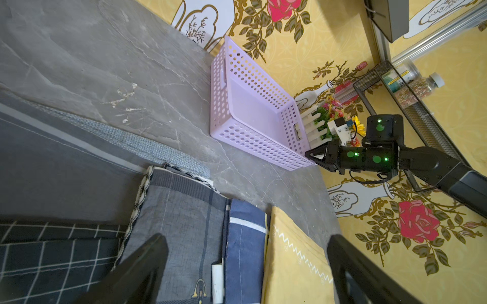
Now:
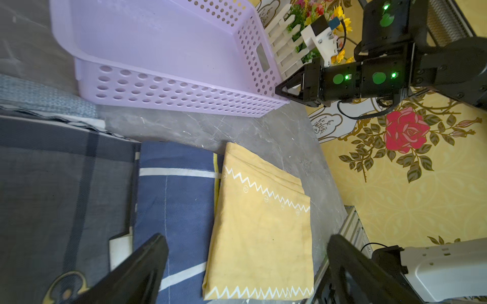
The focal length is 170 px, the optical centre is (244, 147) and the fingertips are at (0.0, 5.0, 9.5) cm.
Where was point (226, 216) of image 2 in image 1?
[275, 267]
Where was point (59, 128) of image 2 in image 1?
[200, 185]
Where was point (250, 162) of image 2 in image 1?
[288, 226]
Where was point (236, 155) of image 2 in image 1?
[280, 218]
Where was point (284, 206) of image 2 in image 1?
[312, 272]
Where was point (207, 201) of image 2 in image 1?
[260, 251]
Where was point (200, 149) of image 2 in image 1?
[259, 208]
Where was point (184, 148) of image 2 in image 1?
[251, 207]
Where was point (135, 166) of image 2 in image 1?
[226, 215]
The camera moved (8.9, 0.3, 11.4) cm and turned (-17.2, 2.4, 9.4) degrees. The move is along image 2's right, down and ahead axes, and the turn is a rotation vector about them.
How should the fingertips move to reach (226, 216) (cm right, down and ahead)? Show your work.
In image 1: (275, 267)
Lens distortion: small
Corrected for the turn = (275, 267) rotated by (17.2, -2.4, -9.4) degrees = (277, 197)
Shift in x = 277 - 226 = 51 px
Pixels from centre = 277 - 244 = 33 px
Depth = (focal length · move right - pixels from centre · move ahead) / shift = (170 · 8.9 - 33 · 11.4) / 51 = (1513 - 376.2) / 51 = 1136.8 / 51 = 22.3 cm
Right of the camera ≈ -2.5 cm
Down from the camera ≈ 8.5 cm
From the fingertips = (right, down, depth) - fingertips = (-2.5, 8.5, 22.3) - (0.0, 5.0, 9.5) = (-2.5, 3.5, 12.8) cm
Between the fingers? no
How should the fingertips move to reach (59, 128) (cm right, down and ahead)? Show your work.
In image 1: (200, 185)
Lens distortion: small
Corrected for the turn = (200, 185) rotated by (17.2, -2.4, -9.4) degrees = (196, 141)
Shift in x = 196 - 59 = 137 px
Pixels from centre = 196 - 244 = -48 px
Depth = (focal length · move right - pixels from centre · move ahead) / shift = (170 · 8.9 - (-48) · 11.4) / 137 = (1513 - (-547.2)) / 137 = 2060.2 / 137 = 15.0 cm
Right of the camera = (x - centre x) · depth / focal length = (59 - 244) · 15.0 / 170 = -16.3 cm
Down from the camera = (y - centre y) · depth / focal length = (128 - 147) · 15.0 / 170 = -1.7 cm
From the fingertips = (right, down, depth) - fingertips = (-16.3, -1.7, 15.0) - (0.0, 5.0, 9.5) = (-16.3, -6.7, 5.5) cm
Between the fingers? no
